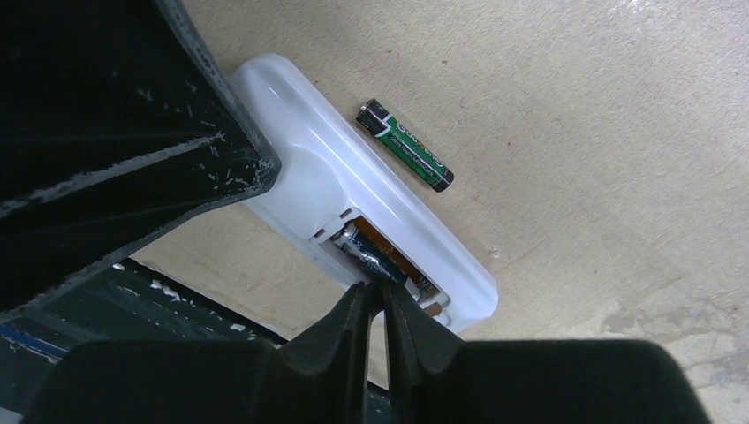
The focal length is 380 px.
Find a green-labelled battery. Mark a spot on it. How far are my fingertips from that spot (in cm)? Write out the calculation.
Where the fingertips would meet: at (376, 285), depth ≈ 14.8 cm
Green-labelled battery: at (375, 118), depth ≈ 13.3 cm
Forward = object depth - fingertip depth = 13.3 - 14.8 = -1.5 cm
Right of the fingertips ≈ 0.0 cm
Down from the fingertips ≈ -6.0 cm
Distance = √(forward² + right² + down²) = √((-1.5)² + 0.0² + (-6.0)²) = 6.2 cm
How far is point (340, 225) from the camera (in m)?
0.135
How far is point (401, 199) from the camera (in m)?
0.133
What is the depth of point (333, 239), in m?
0.139
